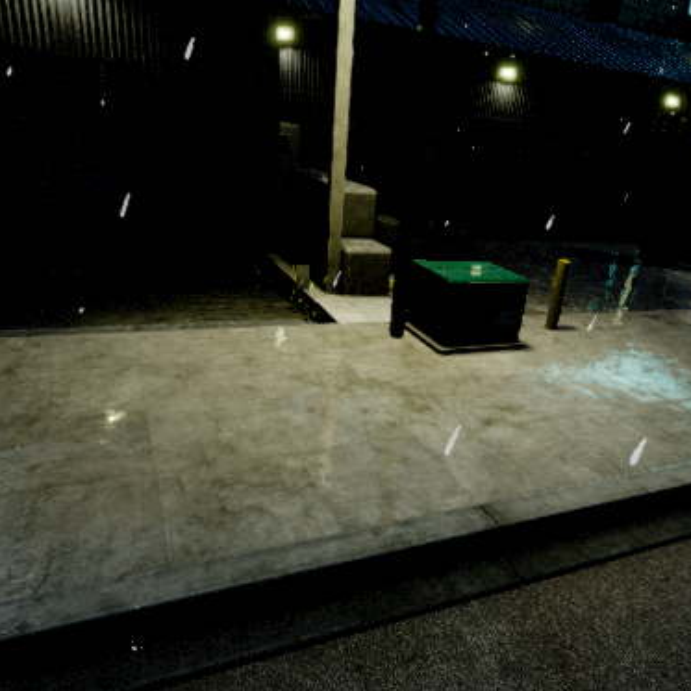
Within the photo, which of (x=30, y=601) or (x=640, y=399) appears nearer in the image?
(x=30, y=601)

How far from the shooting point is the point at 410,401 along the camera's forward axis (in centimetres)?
691

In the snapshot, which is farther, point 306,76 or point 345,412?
point 306,76

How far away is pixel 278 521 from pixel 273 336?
4.39 m

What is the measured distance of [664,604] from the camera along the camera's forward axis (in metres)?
4.24

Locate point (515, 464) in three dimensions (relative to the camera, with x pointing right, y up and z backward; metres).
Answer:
(1.70, -1.18, -5.65)

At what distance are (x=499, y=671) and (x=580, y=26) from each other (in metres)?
25.7

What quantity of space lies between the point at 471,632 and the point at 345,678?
37.6 inches

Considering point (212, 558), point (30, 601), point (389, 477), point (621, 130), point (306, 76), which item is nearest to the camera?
point (30, 601)

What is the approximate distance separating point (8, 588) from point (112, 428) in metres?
2.15

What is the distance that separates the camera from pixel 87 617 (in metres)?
3.68

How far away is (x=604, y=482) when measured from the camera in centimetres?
535

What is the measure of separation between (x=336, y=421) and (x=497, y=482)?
1.86m

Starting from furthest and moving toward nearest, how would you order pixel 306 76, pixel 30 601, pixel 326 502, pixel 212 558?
pixel 306 76
pixel 326 502
pixel 212 558
pixel 30 601

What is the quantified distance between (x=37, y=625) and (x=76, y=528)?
0.95 metres

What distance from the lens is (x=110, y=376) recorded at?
7087 millimetres

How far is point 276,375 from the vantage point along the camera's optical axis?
7.42 meters

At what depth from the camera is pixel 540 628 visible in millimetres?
3997

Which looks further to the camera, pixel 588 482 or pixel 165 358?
pixel 165 358

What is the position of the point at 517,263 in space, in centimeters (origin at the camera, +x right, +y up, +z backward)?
(482, 222, -1615)

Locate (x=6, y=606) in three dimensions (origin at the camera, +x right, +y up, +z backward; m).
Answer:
(-2.03, -1.60, -3.75)

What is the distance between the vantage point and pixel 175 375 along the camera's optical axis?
7.24 m

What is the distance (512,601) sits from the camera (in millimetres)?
4252
